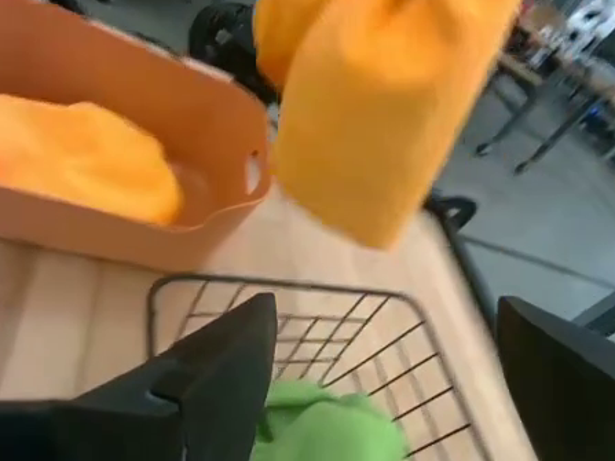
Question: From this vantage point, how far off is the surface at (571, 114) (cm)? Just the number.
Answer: 363.8

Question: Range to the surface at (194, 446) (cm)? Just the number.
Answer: 6.3

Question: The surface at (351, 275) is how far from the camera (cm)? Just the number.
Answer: 54.6

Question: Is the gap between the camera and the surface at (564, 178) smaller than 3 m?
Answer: No

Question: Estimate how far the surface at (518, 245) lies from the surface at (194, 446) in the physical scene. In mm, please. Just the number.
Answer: 3037

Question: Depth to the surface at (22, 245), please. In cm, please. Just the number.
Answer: 37.6

